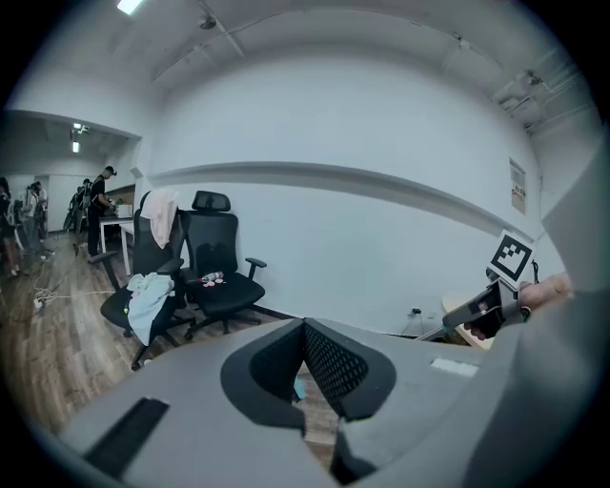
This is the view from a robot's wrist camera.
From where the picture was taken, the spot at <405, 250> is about 1.09 metres away.
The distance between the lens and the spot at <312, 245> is 1.24 metres.
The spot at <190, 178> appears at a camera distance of 1.40 metres.
